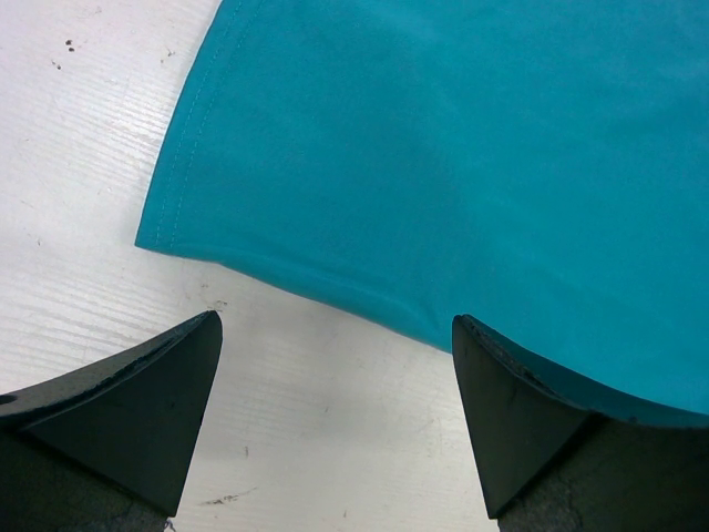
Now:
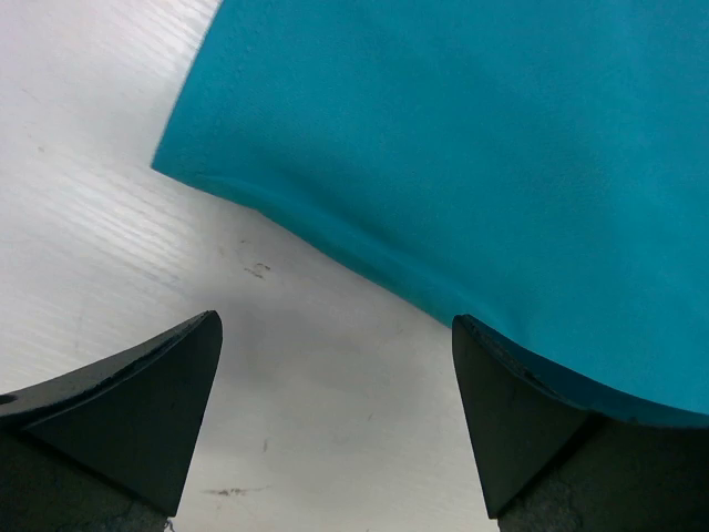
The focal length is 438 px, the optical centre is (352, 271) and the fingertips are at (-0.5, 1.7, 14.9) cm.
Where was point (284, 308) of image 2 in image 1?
[242, 332]
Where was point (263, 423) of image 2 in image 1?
[240, 429]
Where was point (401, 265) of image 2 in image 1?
[330, 283]
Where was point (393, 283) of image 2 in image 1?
[329, 298]
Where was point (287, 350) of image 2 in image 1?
[250, 365]
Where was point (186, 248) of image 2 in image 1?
[160, 299]
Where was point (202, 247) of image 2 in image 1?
[172, 296]
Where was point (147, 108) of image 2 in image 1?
[119, 201]
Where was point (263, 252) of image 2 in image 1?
[220, 291]
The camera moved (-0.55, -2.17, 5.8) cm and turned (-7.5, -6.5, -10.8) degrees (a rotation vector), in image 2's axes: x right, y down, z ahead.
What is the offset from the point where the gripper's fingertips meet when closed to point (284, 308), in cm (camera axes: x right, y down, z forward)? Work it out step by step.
Same point in image 1: (242, 332)
Lens distortion: small
Without the rotation = (242, 332) rotated by (7.5, 6.5, 10.8) degrees = (290, 257)
Disparity in y = 257 − 308 = -51 px
Pixels from centre = 257 − 271 = -14 px
Depth = (focal length × move down − pixels from centre × move ahead) ÷ disparity = (438 × (-2.17) − (-14) × 5.8) ÷ (-51) = (-950.46 − (-81.2)) ÷ (-51) = -869.26 ÷ (-51) = 17.0 cm
Right of the camera = (x − centre x) × depth ÷ focal length = (284 − 352) × 17.0 ÷ 438 = -2.6 cm
Down from the camera = (y − centre y) × depth ÷ focal length = (308 − 271) × 17.0 ÷ 438 = 1.4 cm
Offset = (right, down, depth) − fingertips = (-2.6, 1.4, 17.0) − (-0.5, 1.7, 14.9) = (-2.1, -0.3, 2.1) cm
Between the fingers? maybe
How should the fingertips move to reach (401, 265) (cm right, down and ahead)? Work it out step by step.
Same point in image 1: (330, 283)
Lens distortion: small
Without the rotation = (330, 283) rotated by (7.5, 6.5, 10.8) degrees = (383, 226)
Disparity in y = 226 − 265 = -39 px
Pixels from centre = 226 − 271 = -45 px
Depth = (focal length × move down − pixels from centre × move ahead) ÷ disparity = (438 × (-2.17) − (-45) × 5.8) ÷ (-39) = (-950.46 − (-261)) ÷ (-39) = -689.46 ÷ (-39) = 17.7 cm
Right of the camera = (x − centre x) × depth ÷ focal length = (401 − 352) × 17.7 ÷ 438 = 2.0 cm
Down from the camera = (y − centre y) × depth ÷ focal length = (265 − 271) × 17.7 ÷ 438 = -0.2 cm
Offset = (right, down, depth) − fingertips = (2.0, -0.2, 17.7) − (-0.5, 1.7, 14.9) = (2.5, -1.9, 2.8) cm
Between the fingers? no
